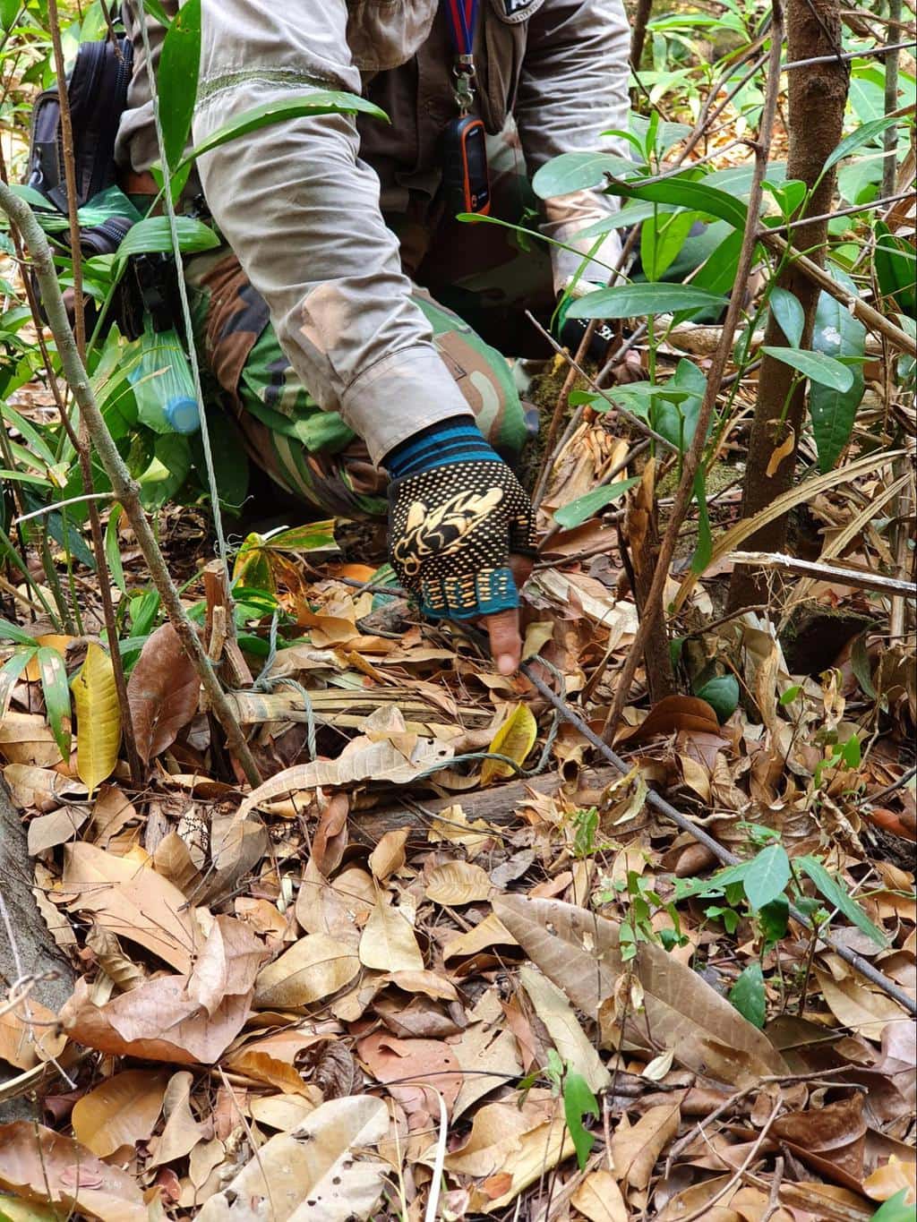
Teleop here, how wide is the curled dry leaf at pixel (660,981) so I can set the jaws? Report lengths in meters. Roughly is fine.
0.05
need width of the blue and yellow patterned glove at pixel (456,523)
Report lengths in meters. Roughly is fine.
0.11
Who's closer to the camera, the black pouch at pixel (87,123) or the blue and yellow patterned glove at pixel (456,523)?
blue and yellow patterned glove
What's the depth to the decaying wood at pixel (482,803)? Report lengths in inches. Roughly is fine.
45
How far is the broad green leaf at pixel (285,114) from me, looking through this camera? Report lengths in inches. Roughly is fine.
40
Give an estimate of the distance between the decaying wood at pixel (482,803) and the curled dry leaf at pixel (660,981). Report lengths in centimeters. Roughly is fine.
21
